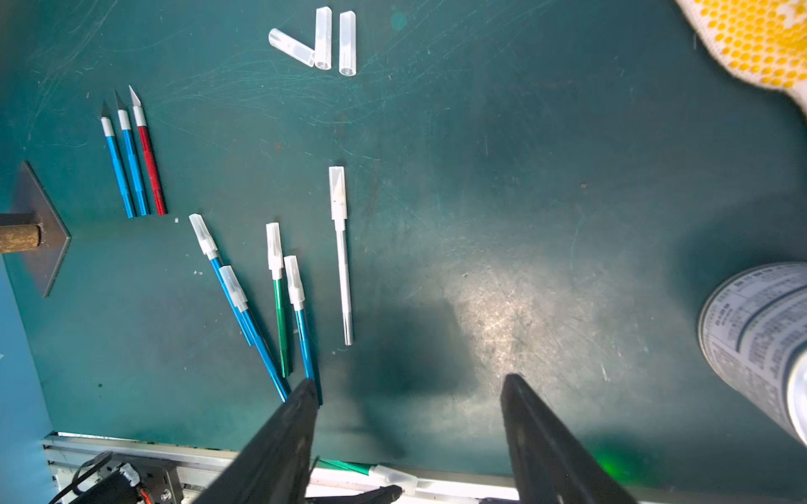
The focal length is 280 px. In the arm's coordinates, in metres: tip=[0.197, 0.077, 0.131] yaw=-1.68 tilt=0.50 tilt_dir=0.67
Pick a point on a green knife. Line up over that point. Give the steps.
Green knife: pixel (349, 467)
Going straight down, the gripper lands at: (465, 292)
Gap right in the picture ≈ -0.103 m
Gap up in the picture ≈ -0.172 m
Picture right, in the arm's axes = (cos(yaw), sin(yaw)) = (cos(-1.68), sin(-1.68)) = (-0.109, -0.994)
Picture up, in the arm's axes = (-sin(yaw), cos(yaw)) = (0.994, -0.109)
Move = gap right · picture right + gap up · picture up = -0.103 · (-0.109, -0.994) + (-0.172) · (0.994, -0.109) = (-0.160, 0.121) m
New position = tip + move = (0.197, 0.077) + (-0.160, 0.121) = (0.037, 0.198) m
Length of the move = √((-0.160)² + 0.121²) = 0.201 m
Lined up before moving (within 0.02 m)? 0.201 ≥ 0.02, so no
